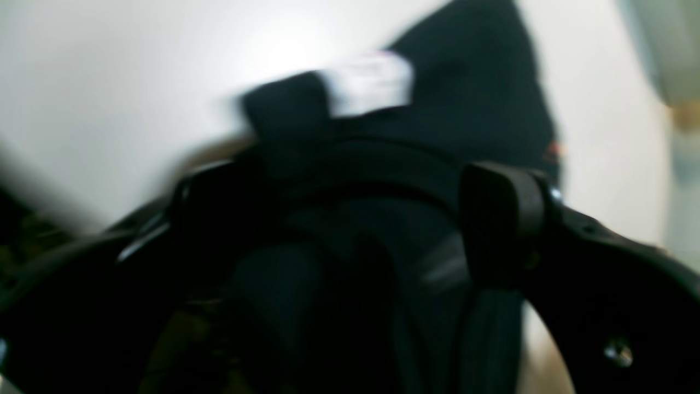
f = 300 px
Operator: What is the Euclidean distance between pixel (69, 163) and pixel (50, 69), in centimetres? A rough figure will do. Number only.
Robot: 4
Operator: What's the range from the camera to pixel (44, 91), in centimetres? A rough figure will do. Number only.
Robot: 10
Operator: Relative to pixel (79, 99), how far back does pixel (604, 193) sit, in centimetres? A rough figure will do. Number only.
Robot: 28
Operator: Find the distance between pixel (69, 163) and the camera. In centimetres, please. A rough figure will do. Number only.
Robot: 11
